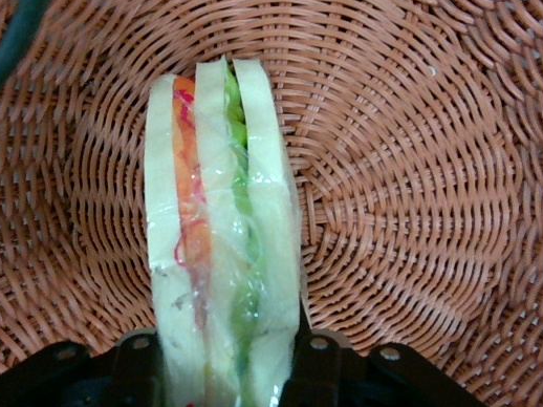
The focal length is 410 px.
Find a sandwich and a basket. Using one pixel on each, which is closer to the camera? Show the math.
Sandwich: pixel (221, 226), depth ~ 11.9 cm
Basket: pixel (406, 185), depth ~ 18.5 cm
Compare the depths: 11.9 < 18.5
Answer: sandwich
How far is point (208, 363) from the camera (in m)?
0.109
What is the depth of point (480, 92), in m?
0.174
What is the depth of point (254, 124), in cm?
13.8
